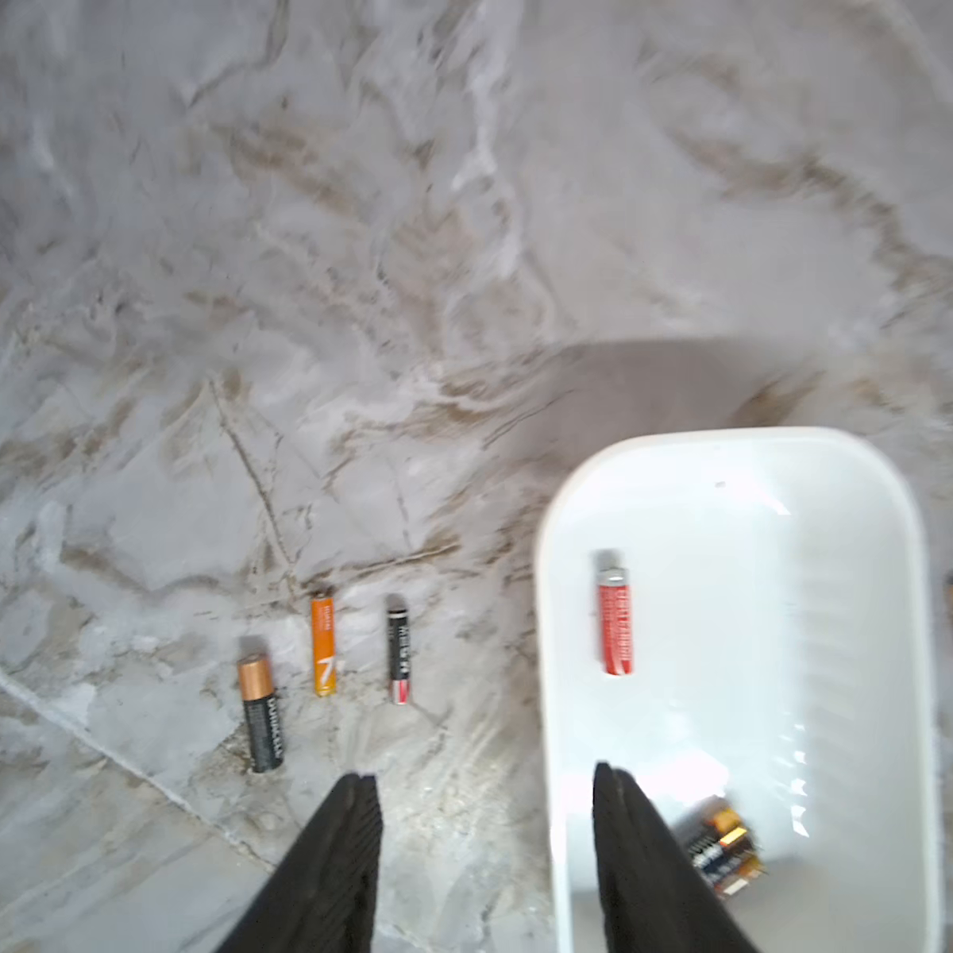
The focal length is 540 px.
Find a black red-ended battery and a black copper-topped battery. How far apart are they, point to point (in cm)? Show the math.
Black red-ended battery: pixel (398, 656), depth ≈ 25.4 cm
Black copper-topped battery: pixel (260, 715), depth ≈ 24.0 cm
Offset in the image plane ≈ 6.3 cm
Depth offset = 25.4 - 24.0 = 1.4 cm
Total distance = √(offset in the image plane² + depth offset²) = √(6.3² + 1.4²) = 6.5 cm
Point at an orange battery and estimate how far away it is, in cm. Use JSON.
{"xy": [322, 645], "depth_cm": 24.6}
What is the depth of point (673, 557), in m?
0.269
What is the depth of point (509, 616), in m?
0.263
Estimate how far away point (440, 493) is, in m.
0.259
